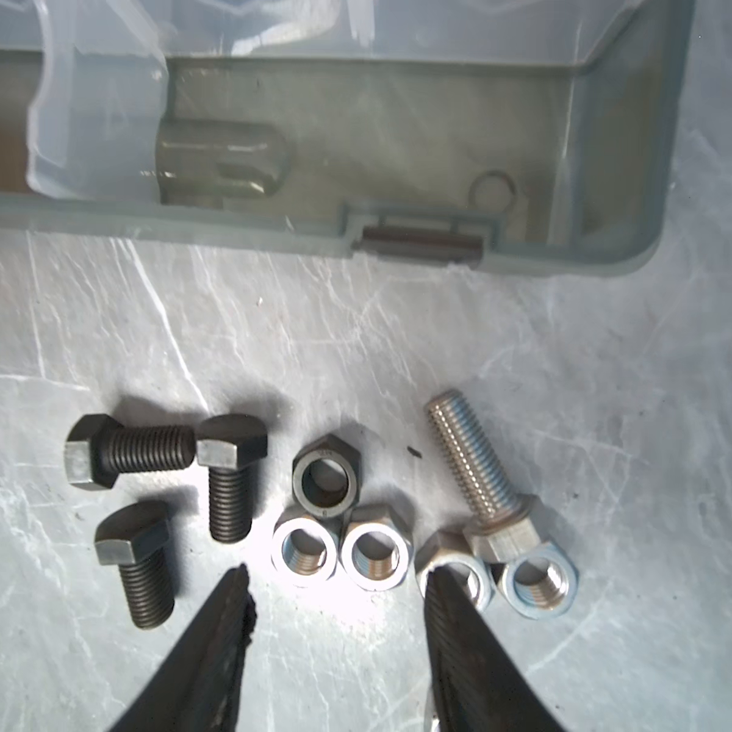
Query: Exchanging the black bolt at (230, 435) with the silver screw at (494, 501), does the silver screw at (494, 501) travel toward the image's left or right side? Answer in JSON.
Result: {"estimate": "left"}
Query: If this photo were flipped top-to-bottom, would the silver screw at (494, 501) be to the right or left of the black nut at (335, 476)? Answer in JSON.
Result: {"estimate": "right"}
